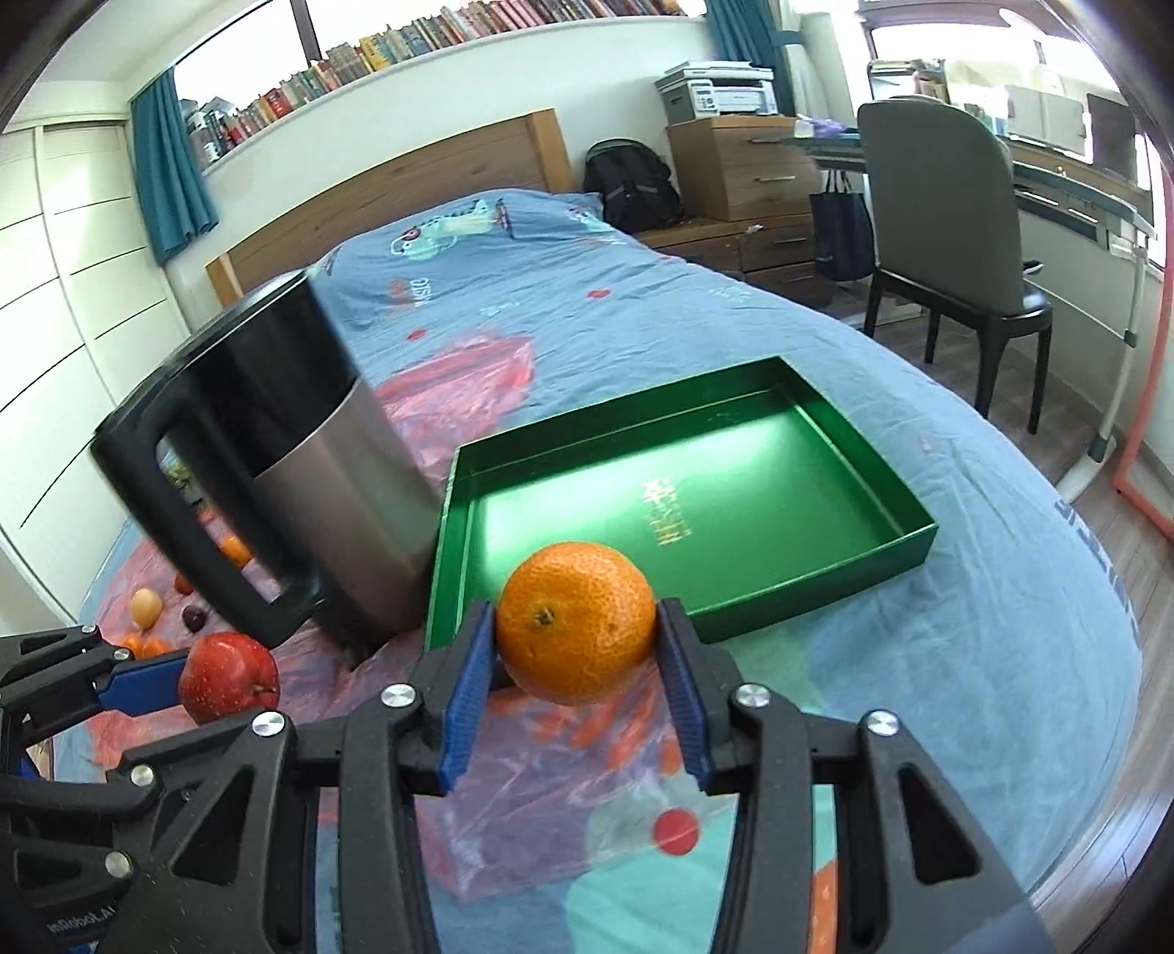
[INFO] the wooden dresser/the kettle farther from lens: The wooden dresser.
[INFO] width of the orange in scene: 0.041 metres.
